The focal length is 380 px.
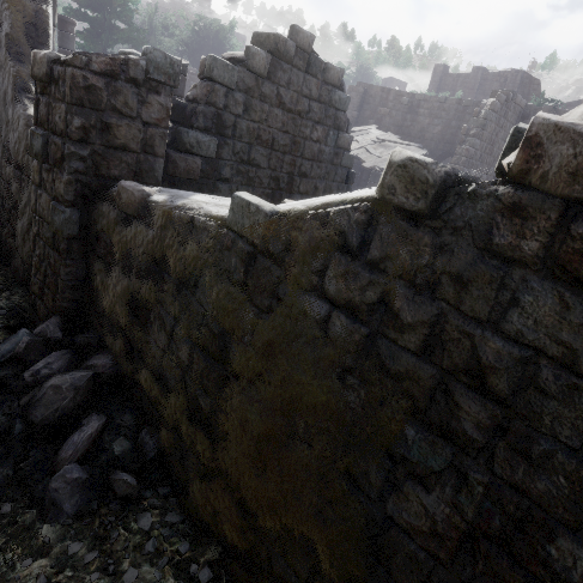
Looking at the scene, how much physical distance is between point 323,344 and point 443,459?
1178mm

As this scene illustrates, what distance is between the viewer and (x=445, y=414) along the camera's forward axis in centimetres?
252

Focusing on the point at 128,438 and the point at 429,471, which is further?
the point at 128,438

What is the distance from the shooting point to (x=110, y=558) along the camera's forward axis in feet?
13.4

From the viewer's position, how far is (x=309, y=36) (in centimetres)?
729

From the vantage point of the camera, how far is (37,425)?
4720mm

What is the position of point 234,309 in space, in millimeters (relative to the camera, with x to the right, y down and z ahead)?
(-548, 164, 3824)

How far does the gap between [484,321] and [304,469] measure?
2.04 m

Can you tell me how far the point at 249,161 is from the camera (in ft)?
25.2

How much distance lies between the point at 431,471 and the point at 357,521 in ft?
2.71

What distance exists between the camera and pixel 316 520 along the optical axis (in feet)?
11.0

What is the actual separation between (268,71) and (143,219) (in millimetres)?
4199

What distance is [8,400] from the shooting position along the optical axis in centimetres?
518

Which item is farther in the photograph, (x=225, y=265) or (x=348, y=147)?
(x=348, y=147)

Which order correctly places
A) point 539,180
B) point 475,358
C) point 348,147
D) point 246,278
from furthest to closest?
point 348,147 → point 246,278 → point 475,358 → point 539,180

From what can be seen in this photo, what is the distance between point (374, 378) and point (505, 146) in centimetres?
189

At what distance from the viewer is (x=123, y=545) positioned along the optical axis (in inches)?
167

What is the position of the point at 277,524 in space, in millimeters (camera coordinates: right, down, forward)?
(-114, 2122, 3635)

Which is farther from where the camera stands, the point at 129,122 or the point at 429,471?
the point at 129,122

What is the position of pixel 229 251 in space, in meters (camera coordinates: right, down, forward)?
(-0.61, -0.41, 3.87)

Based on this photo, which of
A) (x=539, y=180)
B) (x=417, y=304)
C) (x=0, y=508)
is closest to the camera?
(x=539, y=180)

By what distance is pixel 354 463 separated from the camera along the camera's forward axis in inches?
119

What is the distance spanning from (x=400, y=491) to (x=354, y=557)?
2.47 feet
